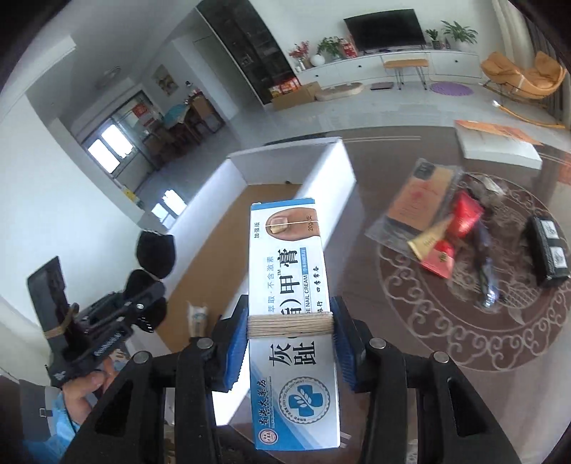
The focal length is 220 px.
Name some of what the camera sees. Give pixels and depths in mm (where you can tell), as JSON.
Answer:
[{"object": "bagged orange packet", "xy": [422, 194], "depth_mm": 301}, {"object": "black box", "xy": [550, 251]}, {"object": "nail cream carton", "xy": [289, 285], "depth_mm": 115}]

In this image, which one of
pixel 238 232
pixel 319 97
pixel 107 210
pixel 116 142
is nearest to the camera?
pixel 238 232

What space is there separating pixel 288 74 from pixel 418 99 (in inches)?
75.59

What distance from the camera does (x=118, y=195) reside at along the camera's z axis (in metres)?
2.479

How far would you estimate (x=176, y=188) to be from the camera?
2.805 metres

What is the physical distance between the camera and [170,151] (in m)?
4.075

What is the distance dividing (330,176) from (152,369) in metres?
0.327

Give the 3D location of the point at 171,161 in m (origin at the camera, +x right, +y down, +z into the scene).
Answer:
(-2.633, -1.872, 4.168)

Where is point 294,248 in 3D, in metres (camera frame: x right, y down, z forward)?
(0.003, 0.002, 0.125)

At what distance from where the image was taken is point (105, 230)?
1.423 m

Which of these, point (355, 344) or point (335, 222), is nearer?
point (355, 344)

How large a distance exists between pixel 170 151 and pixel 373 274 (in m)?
5.152

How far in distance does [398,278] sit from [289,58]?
3266 mm

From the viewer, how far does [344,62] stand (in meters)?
1.940

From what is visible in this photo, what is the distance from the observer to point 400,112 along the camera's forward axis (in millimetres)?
1468

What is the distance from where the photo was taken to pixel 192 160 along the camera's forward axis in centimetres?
332.6

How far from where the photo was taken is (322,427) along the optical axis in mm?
77

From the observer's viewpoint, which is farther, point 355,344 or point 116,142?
point 116,142
